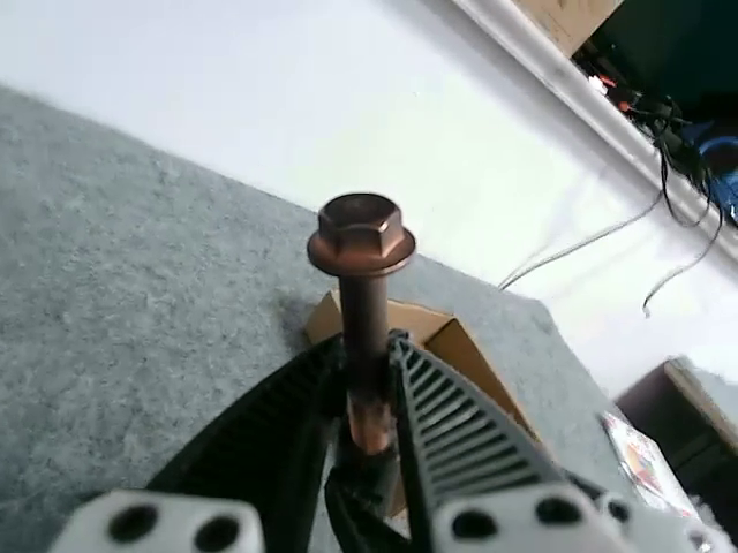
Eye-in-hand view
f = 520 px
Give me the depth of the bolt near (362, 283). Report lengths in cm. about 10.9 cm
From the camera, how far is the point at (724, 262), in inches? about 33.7 in
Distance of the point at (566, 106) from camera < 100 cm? yep
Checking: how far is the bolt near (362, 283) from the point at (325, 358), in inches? about 0.9 in
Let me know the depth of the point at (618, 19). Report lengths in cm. about 59.7 cm
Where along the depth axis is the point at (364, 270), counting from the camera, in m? about 0.103 m
